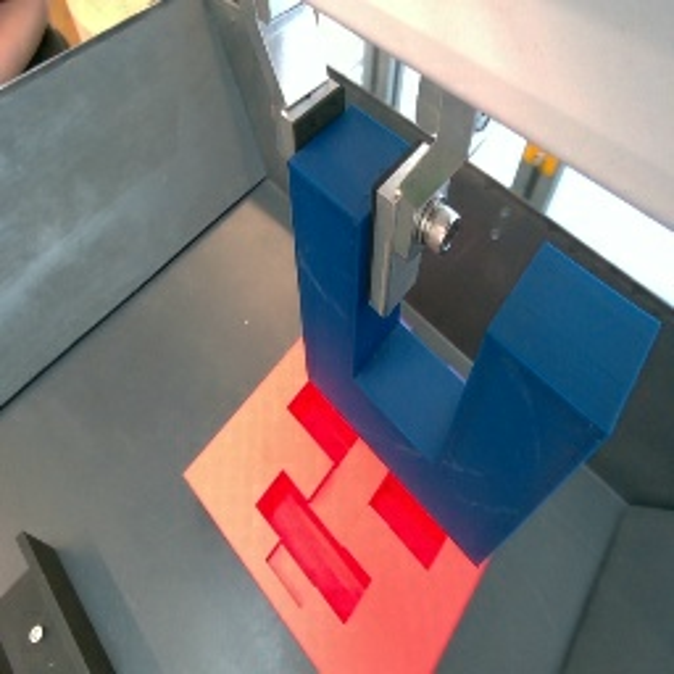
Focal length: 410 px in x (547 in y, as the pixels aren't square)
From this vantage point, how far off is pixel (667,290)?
33.4 cm.

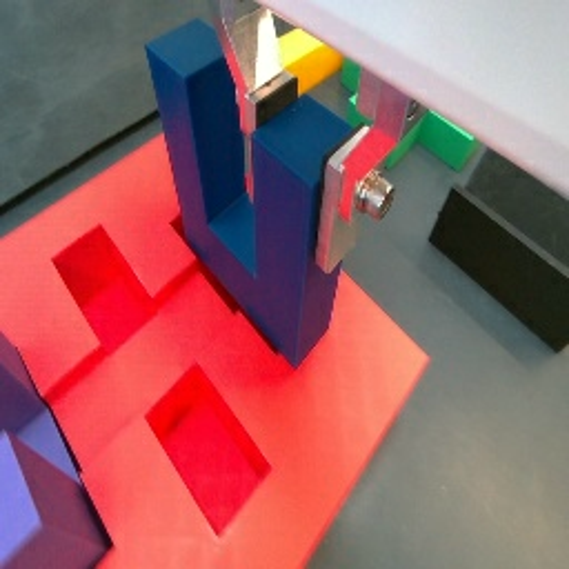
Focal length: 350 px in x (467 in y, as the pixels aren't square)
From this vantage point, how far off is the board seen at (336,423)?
18.2 cm.

